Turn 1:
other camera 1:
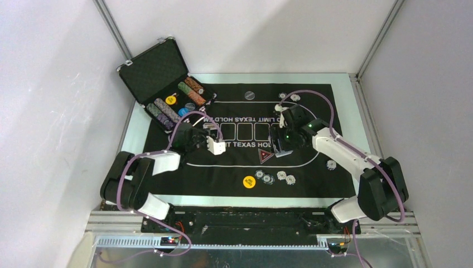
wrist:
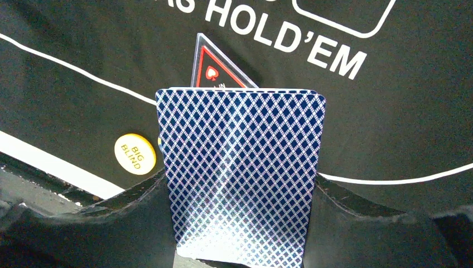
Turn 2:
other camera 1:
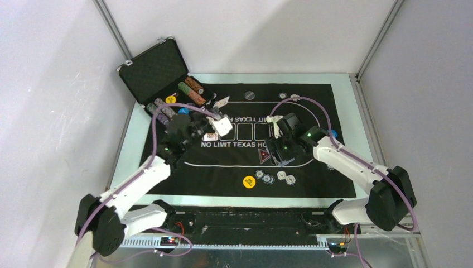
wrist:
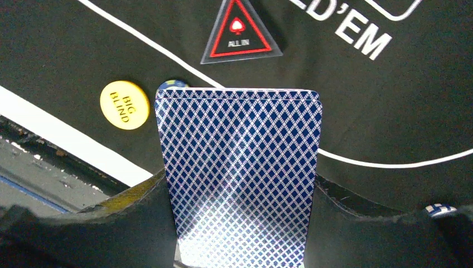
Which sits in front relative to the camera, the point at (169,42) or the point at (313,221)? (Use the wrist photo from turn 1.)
point at (313,221)
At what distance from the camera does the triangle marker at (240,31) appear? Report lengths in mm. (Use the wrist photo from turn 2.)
201
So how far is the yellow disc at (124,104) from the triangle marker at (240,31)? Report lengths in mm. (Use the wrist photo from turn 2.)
137
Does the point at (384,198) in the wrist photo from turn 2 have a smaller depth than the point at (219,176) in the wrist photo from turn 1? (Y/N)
N
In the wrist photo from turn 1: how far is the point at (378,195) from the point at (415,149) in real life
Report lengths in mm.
56
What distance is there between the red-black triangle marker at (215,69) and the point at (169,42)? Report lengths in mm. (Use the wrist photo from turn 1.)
53
